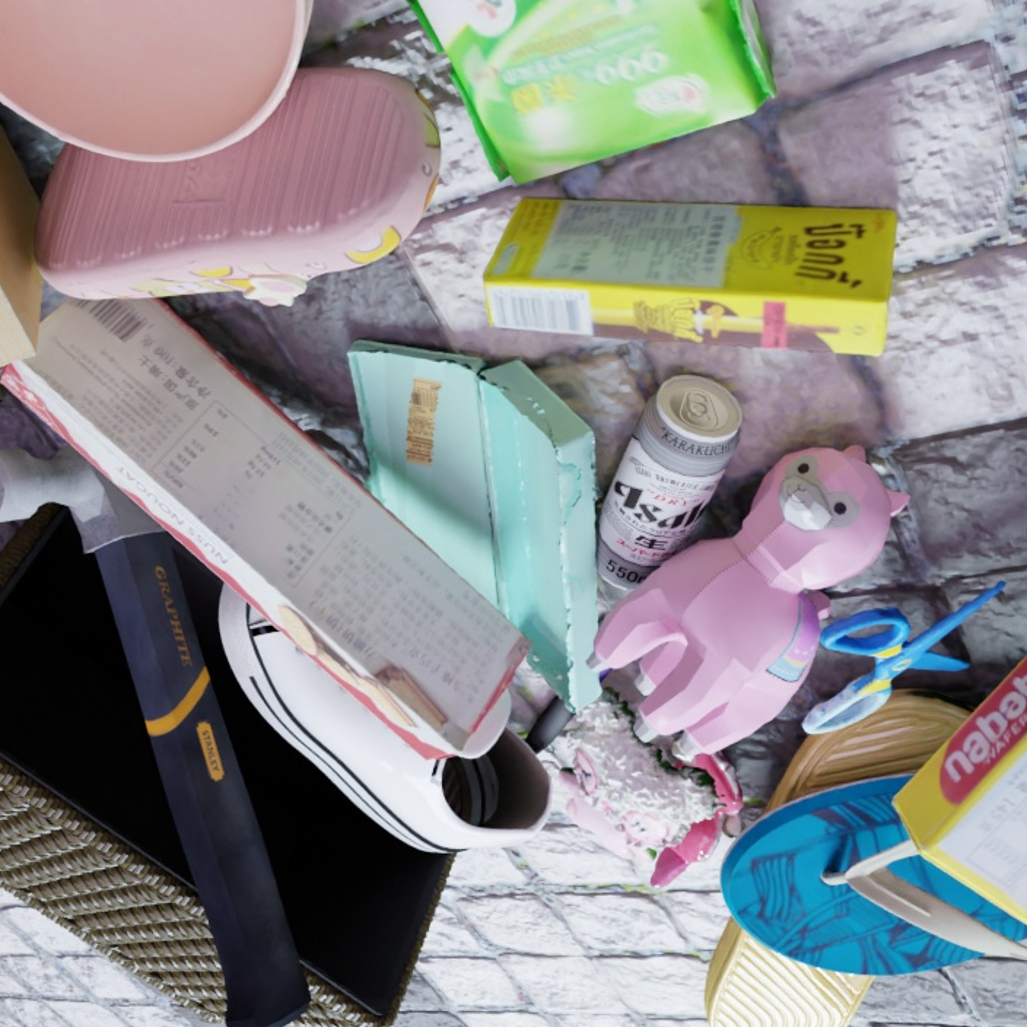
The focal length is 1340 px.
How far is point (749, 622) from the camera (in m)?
0.575
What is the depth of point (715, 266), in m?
0.498
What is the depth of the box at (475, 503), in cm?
65.7
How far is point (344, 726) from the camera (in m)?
0.681
